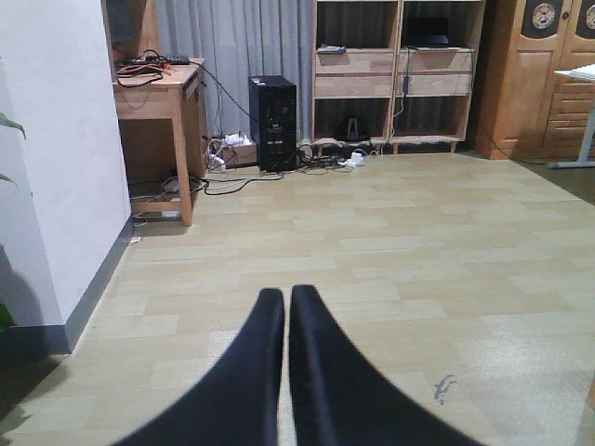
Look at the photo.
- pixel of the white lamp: not in the image
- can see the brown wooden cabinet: 1
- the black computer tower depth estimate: 3.04 metres
